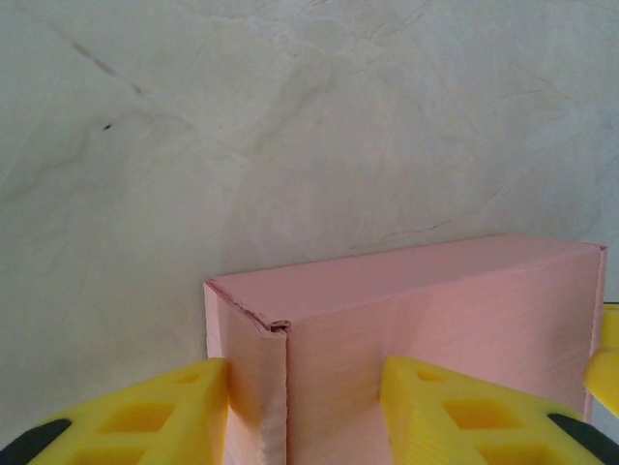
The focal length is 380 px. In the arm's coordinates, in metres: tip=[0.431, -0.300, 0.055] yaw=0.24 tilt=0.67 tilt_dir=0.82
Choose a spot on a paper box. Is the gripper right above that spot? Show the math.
Paper box: at (435, 330)
Where the gripper would land: (307, 377)
Gap right in the picture ~ 0.034 m
Gap up in the picture ~ 0.008 m
Picture right, in the arm's axes = (cos(yaw), sin(yaw)) = (cos(0.24), sin(0.24)) = (0.971, 0.238)
Picture up, in the arm's axes = (-sin(yaw), cos(yaw)) = (-0.238, 0.971)
Move = gap right * picture right + gap up * picture up = 0.034 * (0.971, 0.238) + 0.008 * (-0.238, 0.971) = (0.031, 0.016) m
Target = tip + move = (0.431, -0.300) + (0.031, 0.016) = (0.462, -0.284) m
Length of the move = sqrt(0.031**2 + 0.016**2) = 0.035 m
Lined up (within 0.02 m)? 0.035 >= 0.02, so no
